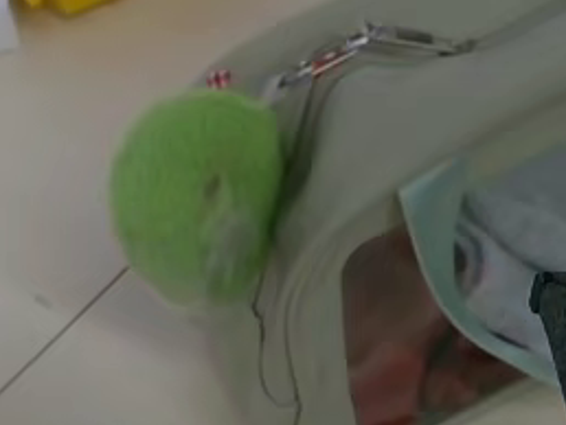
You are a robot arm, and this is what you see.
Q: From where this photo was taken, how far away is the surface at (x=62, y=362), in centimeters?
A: 35.6 centimeters
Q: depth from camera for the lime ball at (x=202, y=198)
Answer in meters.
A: 0.219 meters
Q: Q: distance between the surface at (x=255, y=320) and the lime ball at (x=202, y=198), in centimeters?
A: 4.8 centimeters
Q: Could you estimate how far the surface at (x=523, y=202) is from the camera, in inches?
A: 13.2 inches
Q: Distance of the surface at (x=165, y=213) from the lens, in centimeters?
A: 21.7 centimeters
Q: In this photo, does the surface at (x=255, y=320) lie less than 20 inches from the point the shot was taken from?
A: yes
